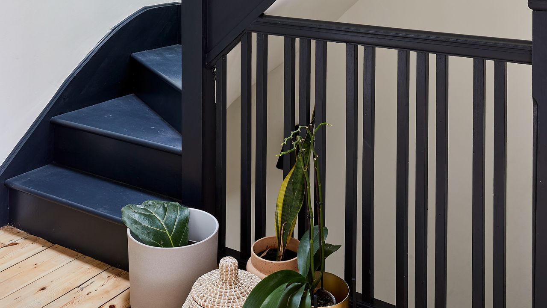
(1) Length of the vertical baluster located at (351, 164) (longest side)? No need to be exact.
Solution: ~0.7 m
(2) The black wooden banister located at (398, 38) — how long is it? No need to be exact.
Solution: ~0.8 m
(3) Is the vertical baluster located at (351, 164) small enough across to fit a 0.04 m opening? Answer yes or no.
Solution: Yes
(4) How far from the black painted staircase located at (107, 163) is the vertical baluster located at (351, 164)? No need to be exact.
Solution: ~1.0 m
